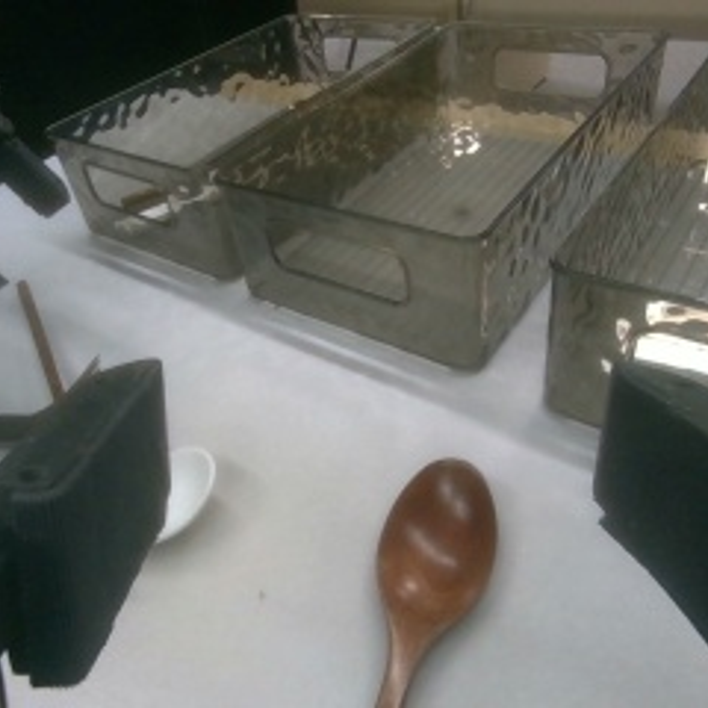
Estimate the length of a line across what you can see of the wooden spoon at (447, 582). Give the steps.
Real size ≈ 3.7 cm
Endpoints: (379, 582), (488, 582)
Size in pixels = 488 - 379 = 109 px
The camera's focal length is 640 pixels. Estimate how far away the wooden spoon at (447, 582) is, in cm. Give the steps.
Depth = focal length * real size / size in pixels = 640 * 3.7 / 109 = 21.7 cm
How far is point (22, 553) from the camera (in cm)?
6.5
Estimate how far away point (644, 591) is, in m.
0.219
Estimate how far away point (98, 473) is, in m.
0.073
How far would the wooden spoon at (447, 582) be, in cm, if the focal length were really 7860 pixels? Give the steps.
Depth = focal length * real size / size in pixels = 7860 * 3.7 / 109 = 266.8 cm
